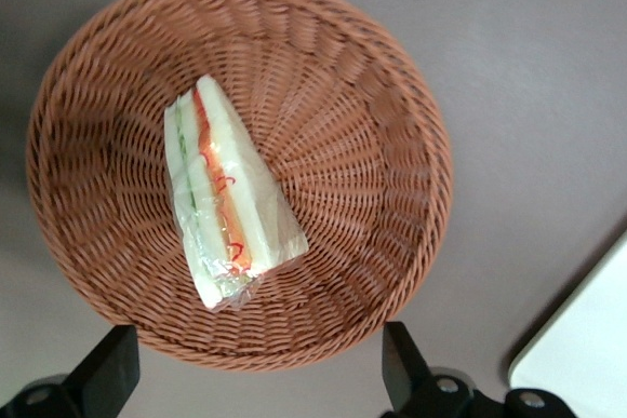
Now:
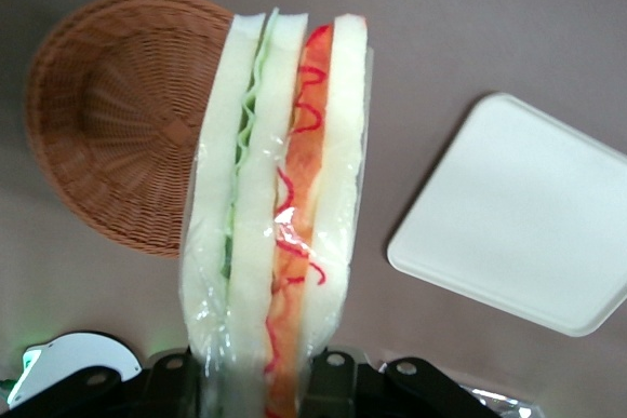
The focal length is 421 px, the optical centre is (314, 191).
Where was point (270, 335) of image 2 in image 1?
out of view
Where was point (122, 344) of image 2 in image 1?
out of view
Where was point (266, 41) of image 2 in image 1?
moved
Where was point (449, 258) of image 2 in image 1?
[593, 388]
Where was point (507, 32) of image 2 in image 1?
out of view
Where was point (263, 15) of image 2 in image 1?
moved
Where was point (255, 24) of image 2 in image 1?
moved
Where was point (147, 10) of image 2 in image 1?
[237, 2]
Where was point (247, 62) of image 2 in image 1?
moved
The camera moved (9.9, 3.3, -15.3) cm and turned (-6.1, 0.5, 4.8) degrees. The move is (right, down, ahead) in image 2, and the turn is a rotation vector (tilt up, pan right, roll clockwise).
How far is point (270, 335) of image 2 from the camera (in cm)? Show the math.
In image 1: out of view, so can't triangulate
Depth by eye ~ 11.7 cm
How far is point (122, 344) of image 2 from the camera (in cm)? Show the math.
In image 1: out of view, so can't triangulate
Depth by eye ~ 62.3 cm
